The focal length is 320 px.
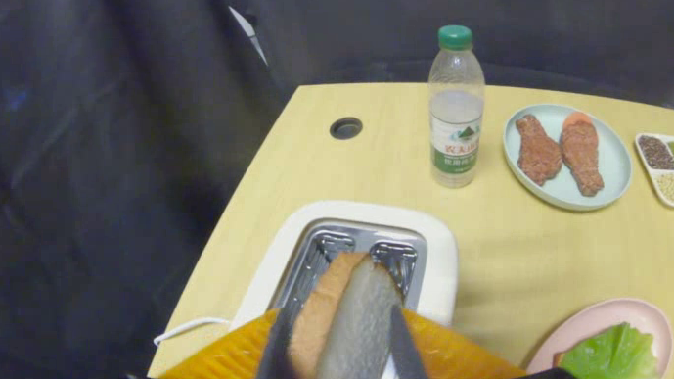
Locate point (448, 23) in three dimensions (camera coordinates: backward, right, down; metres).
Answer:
(-0.541, 0.223, -0.385)

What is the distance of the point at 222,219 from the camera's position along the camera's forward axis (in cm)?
46.6

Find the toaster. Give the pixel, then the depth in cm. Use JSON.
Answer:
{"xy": [431, 263], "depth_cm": 17.6}

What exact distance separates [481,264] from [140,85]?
619 mm

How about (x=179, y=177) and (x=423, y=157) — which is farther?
(x=179, y=177)

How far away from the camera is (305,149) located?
0.535m

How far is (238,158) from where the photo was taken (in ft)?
2.341

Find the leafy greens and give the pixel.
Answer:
[612,360]

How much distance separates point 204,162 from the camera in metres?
0.651

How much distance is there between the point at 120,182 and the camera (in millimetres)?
473

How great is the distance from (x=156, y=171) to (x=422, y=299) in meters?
0.546

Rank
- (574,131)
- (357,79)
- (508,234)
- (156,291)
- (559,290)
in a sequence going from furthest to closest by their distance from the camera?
(357,79), (156,291), (574,131), (508,234), (559,290)

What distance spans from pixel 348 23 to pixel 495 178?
1.544 feet

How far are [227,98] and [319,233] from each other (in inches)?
21.51

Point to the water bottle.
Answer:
(456, 106)

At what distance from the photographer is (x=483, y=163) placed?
426 mm

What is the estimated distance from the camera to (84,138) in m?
0.399

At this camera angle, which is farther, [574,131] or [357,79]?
[357,79]

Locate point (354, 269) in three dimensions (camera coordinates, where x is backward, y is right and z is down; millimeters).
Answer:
(-141, 8, 42)

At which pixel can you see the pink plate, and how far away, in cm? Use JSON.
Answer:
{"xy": [594, 320], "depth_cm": 22.3}

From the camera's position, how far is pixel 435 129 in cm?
33.6
